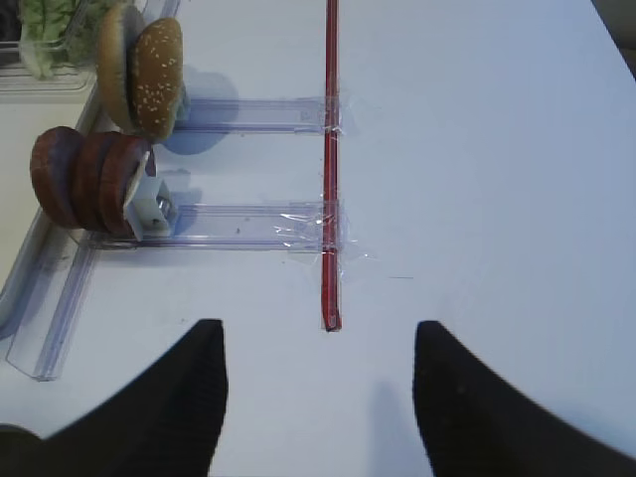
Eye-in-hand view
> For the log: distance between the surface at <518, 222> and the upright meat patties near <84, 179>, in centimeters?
~26.4 cm
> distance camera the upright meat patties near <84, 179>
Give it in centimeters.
About 27.1 cm from the camera.
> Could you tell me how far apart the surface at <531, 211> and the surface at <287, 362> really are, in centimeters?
Best guess: 18.6 cm.
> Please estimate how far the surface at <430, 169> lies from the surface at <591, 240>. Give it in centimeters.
Just about 11.1 cm.
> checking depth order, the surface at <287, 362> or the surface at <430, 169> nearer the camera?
The surface at <287, 362> is closer to the camera.
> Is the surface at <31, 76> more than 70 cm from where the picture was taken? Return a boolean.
false
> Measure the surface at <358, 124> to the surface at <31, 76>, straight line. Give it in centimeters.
approx 26.1 cm
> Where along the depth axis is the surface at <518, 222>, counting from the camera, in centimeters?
Estimated at 31.6 cm.
